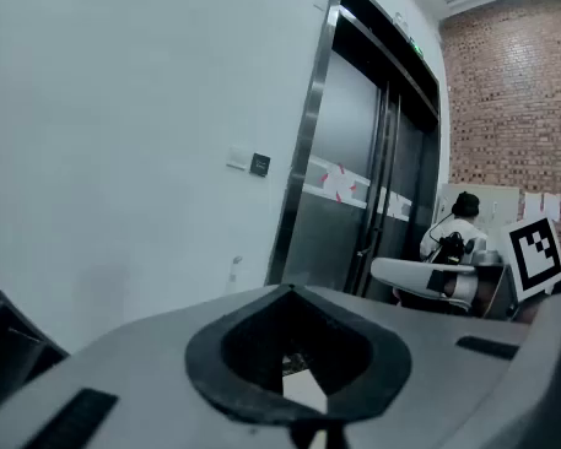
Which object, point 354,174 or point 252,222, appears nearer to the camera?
point 252,222

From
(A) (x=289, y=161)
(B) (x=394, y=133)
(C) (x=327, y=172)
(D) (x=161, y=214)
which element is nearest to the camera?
(D) (x=161, y=214)

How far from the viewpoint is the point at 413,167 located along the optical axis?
192.5 cm

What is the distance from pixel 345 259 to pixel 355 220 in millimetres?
353

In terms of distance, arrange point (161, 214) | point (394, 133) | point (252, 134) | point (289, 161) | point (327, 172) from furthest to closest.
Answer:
point (394, 133) → point (327, 172) → point (289, 161) → point (252, 134) → point (161, 214)

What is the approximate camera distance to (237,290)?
0.87 meters

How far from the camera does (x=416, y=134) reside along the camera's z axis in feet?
6.09

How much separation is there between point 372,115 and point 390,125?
0.30 m

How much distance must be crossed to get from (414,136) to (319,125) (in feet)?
5.39

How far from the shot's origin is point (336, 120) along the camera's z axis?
3.881ft

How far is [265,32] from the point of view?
0.62 m

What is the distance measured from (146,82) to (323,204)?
119.9 cm

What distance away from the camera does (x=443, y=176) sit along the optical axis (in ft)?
6.92

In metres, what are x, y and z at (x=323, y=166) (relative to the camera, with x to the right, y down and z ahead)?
(0.296, -0.400, 1.211)

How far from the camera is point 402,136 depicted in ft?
5.46

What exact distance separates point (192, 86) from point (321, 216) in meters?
1.08

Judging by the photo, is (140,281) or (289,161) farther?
(289,161)

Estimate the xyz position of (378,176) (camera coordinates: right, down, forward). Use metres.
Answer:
(0.889, -0.425, 1.505)

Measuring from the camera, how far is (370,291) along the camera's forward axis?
184.8 centimetres

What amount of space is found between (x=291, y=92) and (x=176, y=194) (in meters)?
0.71

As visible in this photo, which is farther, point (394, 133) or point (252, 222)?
point (394, 133)

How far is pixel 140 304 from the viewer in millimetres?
642

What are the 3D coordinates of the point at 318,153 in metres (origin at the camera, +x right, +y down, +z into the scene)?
(0.254, -0.472, 1.164)
